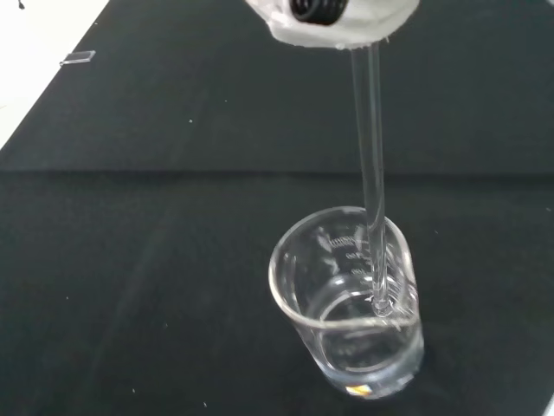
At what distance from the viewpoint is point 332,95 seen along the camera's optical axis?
1.570 feet

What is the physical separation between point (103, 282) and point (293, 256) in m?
0.20

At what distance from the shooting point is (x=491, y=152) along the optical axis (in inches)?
15.40

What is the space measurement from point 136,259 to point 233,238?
81 mm

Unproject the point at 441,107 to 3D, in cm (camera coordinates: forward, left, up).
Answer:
(43.3, -13.1, 8.3)

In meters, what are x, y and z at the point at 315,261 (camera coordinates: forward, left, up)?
(0.292, -0.020, -0.029)

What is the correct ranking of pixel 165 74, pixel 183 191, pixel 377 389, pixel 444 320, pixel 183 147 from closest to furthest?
pixel 377 389 → pixel 444 320 → pixel 183 191 → pixel 183 147 → pixel 165 74

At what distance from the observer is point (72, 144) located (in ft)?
1.78

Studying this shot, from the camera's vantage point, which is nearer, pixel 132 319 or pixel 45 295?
pixel 132 319

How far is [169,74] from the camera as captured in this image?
1.879 ft

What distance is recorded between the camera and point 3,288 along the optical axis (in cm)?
44.1

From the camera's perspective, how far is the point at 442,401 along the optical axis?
295mm

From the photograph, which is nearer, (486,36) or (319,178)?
(319,178)

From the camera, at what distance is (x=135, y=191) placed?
18.53 inches

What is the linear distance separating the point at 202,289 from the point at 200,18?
1.232 ft

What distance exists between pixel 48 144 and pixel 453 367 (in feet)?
1.47

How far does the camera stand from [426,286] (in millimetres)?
339
